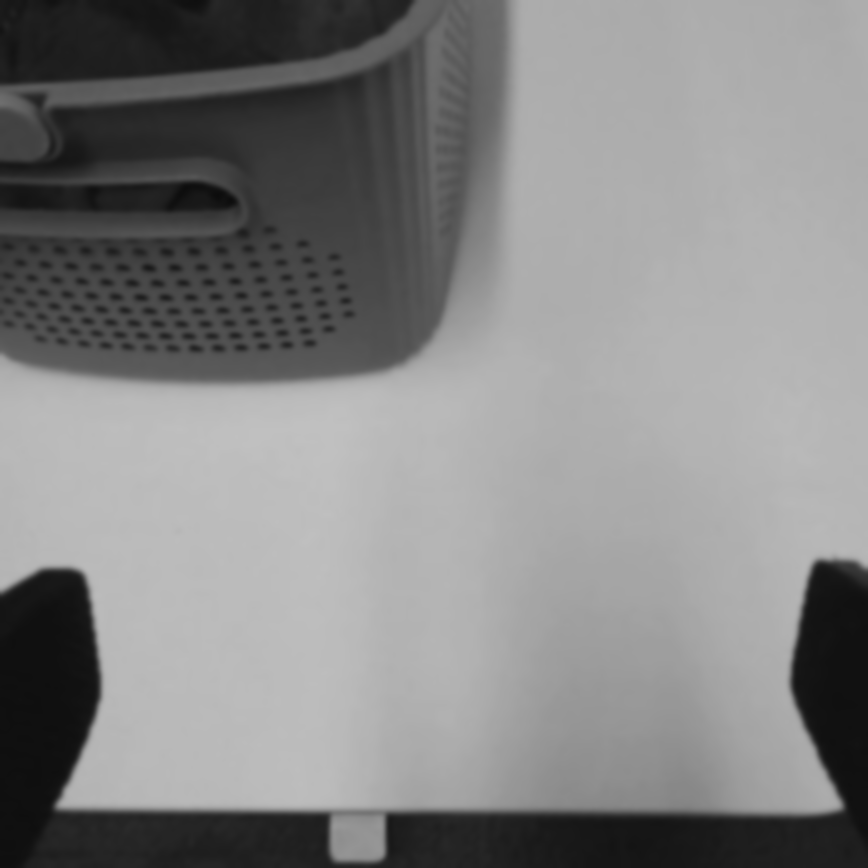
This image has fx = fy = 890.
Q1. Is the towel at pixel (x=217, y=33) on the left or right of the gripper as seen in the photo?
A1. Left.

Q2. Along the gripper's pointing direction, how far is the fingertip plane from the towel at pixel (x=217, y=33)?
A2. 15.3 inches.

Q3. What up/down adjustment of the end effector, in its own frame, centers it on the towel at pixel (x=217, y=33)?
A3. 3.2 inches up.

